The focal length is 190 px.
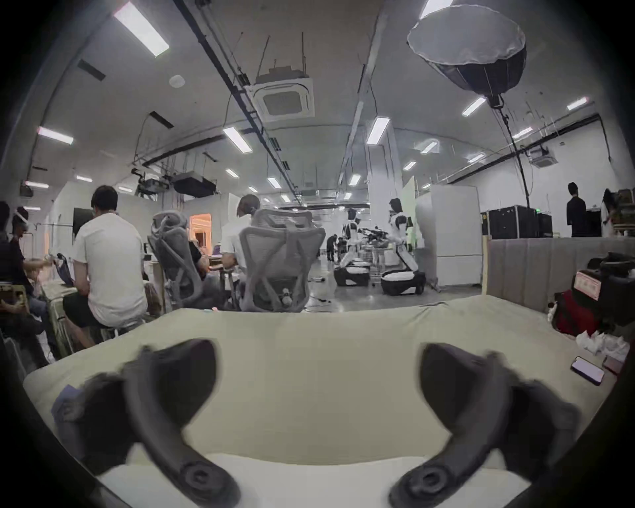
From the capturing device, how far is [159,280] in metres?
1.693

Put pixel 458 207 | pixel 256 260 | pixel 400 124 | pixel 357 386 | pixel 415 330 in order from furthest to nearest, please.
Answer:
pixel 400 124, pixel 458 207, pixel 256 260, pixel 415 330, pixel 357 386

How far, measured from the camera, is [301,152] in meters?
6.692

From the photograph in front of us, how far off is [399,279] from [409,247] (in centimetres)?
60.0

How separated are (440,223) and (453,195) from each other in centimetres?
55.6

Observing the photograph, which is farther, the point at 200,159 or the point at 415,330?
the point at 200,159

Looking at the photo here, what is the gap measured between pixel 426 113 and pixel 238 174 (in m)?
7.428

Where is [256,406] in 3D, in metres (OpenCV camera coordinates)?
(-0.137, 0.341, 0.315)

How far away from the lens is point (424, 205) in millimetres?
2975

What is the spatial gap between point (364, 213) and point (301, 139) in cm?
379.6

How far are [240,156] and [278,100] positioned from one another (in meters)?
4.566

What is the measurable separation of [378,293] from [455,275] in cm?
137.3

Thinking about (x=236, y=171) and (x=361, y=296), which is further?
(x=236, y=171)

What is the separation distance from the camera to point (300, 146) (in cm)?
635.8

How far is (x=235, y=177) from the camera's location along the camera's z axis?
705.6 centimetres

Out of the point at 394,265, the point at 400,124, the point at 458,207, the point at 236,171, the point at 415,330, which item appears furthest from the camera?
the point at 236,171

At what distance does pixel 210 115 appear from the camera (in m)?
3.762

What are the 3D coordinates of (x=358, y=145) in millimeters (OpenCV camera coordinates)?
(1455, -3964, 5991)

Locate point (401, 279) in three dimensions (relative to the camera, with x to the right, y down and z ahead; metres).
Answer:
(1.227, 0.379, 2.603)

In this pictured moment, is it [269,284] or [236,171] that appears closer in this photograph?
[269,284]

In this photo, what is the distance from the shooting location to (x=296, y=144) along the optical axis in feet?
20.501

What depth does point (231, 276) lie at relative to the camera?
1.249 meters

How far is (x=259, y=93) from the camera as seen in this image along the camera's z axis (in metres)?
2.107
